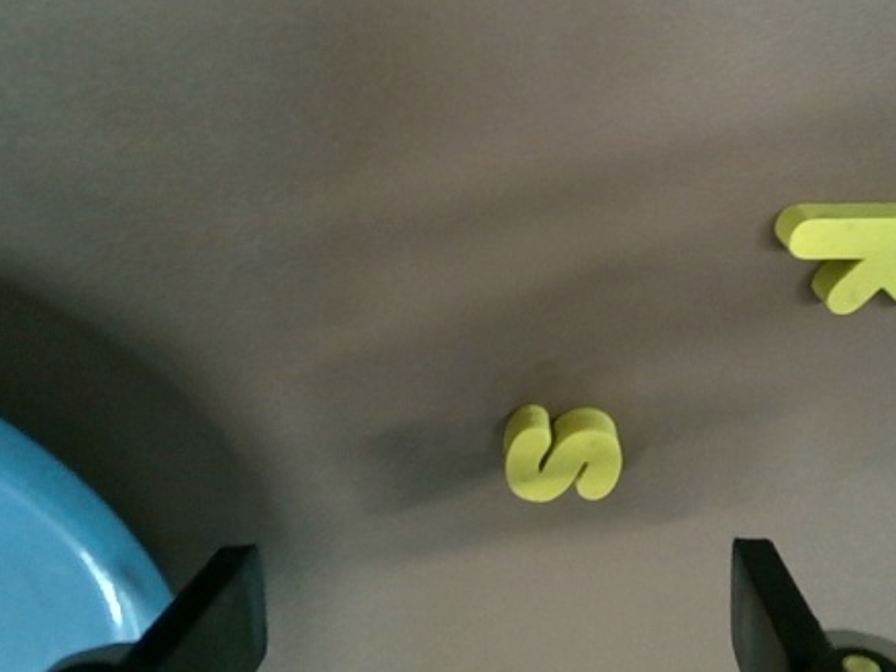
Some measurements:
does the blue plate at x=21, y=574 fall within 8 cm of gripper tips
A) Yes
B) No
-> B)
